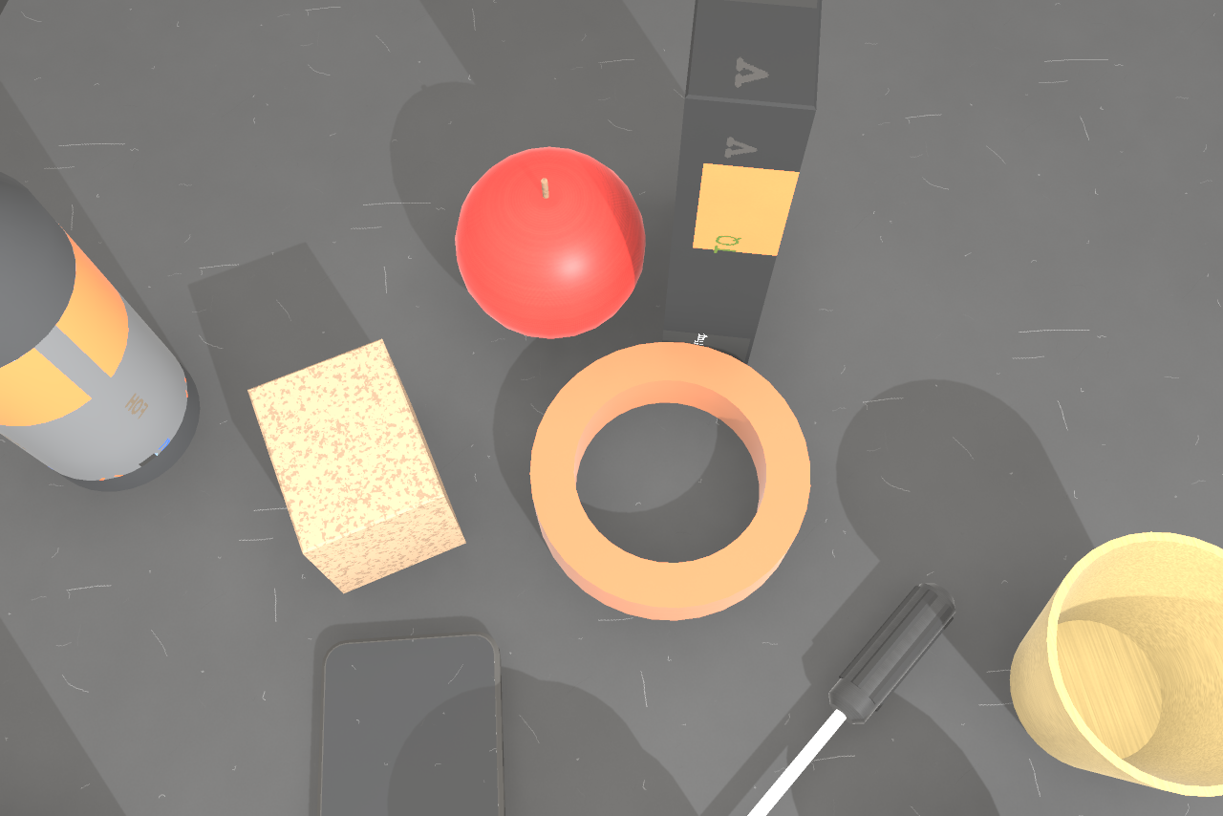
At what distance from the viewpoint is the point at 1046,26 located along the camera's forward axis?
549 mm

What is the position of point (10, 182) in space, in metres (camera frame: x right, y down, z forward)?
(-0.189, -0.071, 0.350)

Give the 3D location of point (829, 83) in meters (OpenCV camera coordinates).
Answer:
(0.106, -0.157, 0.537)

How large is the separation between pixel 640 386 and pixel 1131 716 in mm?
226

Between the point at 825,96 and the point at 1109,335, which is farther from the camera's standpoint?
the point at 825,96

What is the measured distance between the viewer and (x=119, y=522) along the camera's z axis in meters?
0.455

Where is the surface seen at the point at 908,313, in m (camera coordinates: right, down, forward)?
(0.131, -0.042, 0.490)

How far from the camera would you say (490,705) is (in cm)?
41.9

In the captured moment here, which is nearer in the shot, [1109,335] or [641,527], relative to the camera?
[641,527]

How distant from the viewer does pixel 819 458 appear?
0.465 metres

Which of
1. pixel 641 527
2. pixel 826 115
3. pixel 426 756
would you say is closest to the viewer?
pixel 426 756

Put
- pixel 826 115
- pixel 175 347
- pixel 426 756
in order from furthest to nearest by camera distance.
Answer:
pixel 826 115, pixel 175 347, pixel 426 756

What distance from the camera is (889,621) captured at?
427mm

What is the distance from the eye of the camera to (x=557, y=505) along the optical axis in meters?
0.432

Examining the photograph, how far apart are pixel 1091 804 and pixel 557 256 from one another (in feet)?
0.940

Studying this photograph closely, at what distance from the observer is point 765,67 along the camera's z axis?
316 millimetres

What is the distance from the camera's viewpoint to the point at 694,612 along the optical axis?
0.429 metres

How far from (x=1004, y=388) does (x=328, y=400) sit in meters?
0.281

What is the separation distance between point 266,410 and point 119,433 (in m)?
0.064

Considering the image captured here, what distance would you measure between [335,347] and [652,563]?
0.172m

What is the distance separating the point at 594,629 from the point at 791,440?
4.26 inches

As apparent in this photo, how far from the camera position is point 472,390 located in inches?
18.76

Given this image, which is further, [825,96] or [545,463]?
[825,96]
